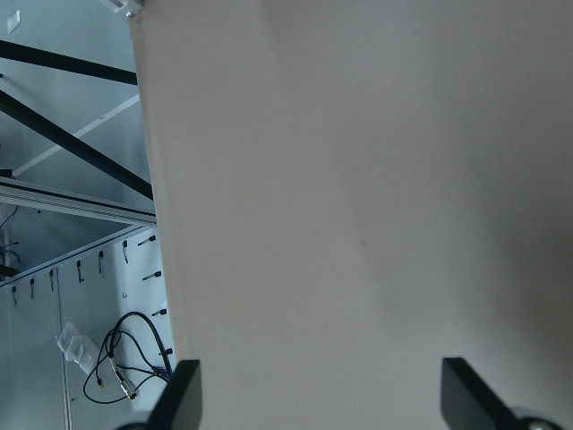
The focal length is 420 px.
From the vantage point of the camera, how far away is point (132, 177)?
1314 mm

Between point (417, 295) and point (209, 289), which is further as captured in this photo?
point (209, 289)

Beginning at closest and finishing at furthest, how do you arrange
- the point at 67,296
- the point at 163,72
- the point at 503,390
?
the point at 503,390
the point at 163,72
the point at 67,296

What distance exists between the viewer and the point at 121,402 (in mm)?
1391

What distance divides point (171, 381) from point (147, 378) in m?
1.372

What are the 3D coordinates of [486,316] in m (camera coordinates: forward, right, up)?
(0.330, 0.159, -0.079)

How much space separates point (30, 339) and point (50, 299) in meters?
0.193

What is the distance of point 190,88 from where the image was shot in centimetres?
49.6

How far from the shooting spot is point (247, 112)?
0.455m

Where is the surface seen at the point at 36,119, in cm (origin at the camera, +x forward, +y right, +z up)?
(108.0, -65.2, 25.3)

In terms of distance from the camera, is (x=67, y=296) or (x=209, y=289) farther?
(x=67, y=296)

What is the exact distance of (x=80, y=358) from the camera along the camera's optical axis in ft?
4.885

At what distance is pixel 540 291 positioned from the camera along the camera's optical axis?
1.035 ft

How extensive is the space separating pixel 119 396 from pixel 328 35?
139.2 cm

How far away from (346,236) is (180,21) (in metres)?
0.346

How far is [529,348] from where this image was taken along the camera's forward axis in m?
0.314

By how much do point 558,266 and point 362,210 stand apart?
0.523 feet

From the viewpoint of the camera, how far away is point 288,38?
443 mm

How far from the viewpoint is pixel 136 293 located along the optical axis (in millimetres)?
1416

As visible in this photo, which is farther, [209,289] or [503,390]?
[209,289]

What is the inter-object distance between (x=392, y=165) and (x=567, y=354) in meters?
0.198

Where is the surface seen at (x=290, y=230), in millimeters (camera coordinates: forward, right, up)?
(416, 4, -14)

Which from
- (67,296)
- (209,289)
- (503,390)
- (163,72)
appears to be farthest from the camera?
(67,296)
